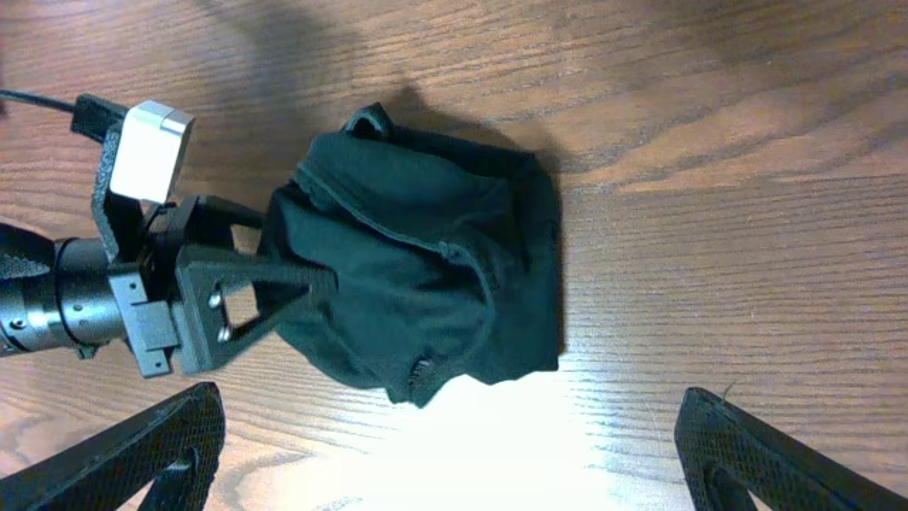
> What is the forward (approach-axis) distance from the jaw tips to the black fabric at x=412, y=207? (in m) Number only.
0.165
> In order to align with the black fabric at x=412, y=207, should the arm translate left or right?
left
